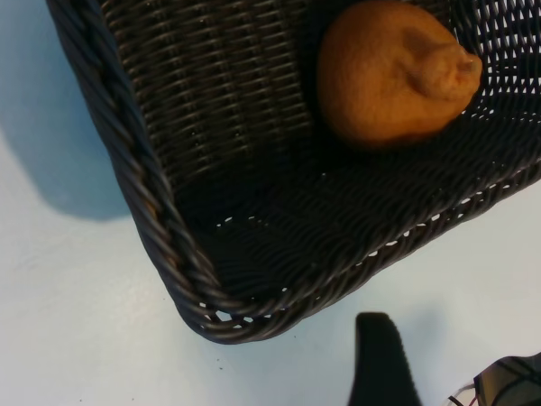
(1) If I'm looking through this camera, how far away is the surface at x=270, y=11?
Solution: 7.1 inches from the camera.
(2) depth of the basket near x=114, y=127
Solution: 4.9 inches from the camera.
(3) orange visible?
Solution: yes
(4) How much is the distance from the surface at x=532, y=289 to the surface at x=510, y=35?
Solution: Estimated: 7.0 inches.
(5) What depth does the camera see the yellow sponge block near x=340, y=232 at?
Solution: No yellow sponge block in view, so I can't say.
